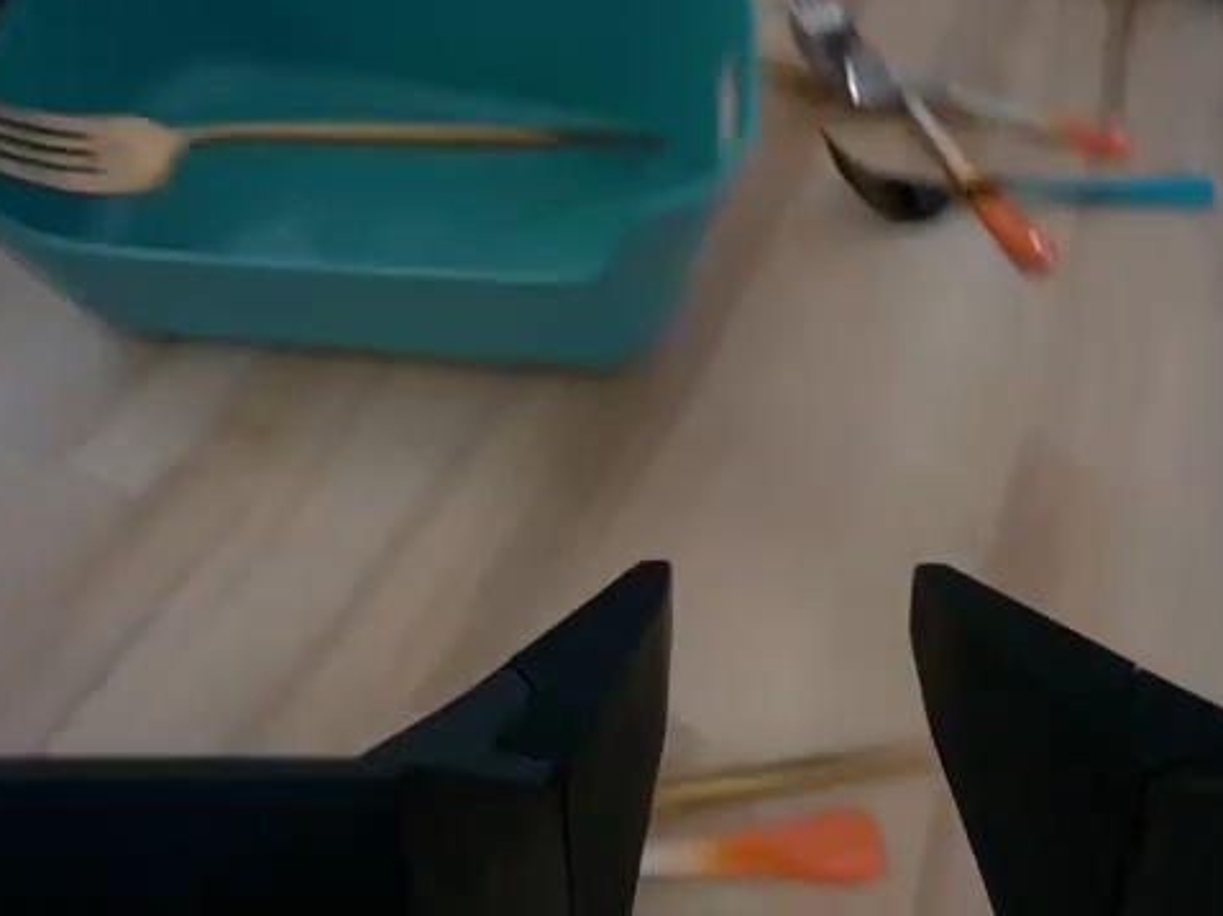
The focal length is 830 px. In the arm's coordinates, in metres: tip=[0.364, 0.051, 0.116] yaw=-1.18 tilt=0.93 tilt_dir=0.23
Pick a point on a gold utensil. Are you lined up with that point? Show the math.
Gold utensil: at (791, 776)
Going straight down, the gripper lands at: (671, 789)
Offset right in the picture ≈ 0.032 m
Offset up in the picture ≈ 0.004 m
Picture right, in the arm's axes = (cos(yaw), sin(yaw)) = (cos(-1.18), sin(-1.18)) = (0.381, -0.925)
Picture up, in the arm's axes = (-sin(yaw), cos(yaw)) = (0.925, 0.381)
Move = offset right · picture right + offset up · picture up = 0.032 · (0.381, -0.925) + 0.004 · (0.925, 0.381) = (0.016, -0.028) m
Target = tip + move = (0.364, 0.051) + (0.016, -0.028) = (0.380, 0.023) m
Distance to move = √(0.016² + (-0.028)²) = 0.032 m
Lined up (within 0.02 m)? 0.032 ≥ 0.02, so no
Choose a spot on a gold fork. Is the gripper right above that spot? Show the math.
Gold fork: at (75, 152)
Going straight down, the gripper lands at: (671, 789)
Offset right in the picture ≈ -0.161 m
Offset up in the picture ≈ 0.131 m
Picture right, in the arm's axes = (cos(yaw), sin(yaw)) = (cos(-1.18), sin(-1.18)) = (0.381, -0.925)
Picture up, in the arm's axes = (-sin(yaw), cos(yaw)) = (0.925, 0.381)
Move = offset right · picture right + offset up · picture up = -0.161 · (0.381, -0.925) + 0.131 · (0.925, 0.381) = (0.060, 0.199) m
Target = tip + move = (0.364, 0.051) + (0.060, 0.199) = (0.424, 0.250) m
Distance to move = √(0.060² + 0.199²) = 0.208 m
Lined up (within 0.02 m)? 0.208 ≥ 0.02, so no
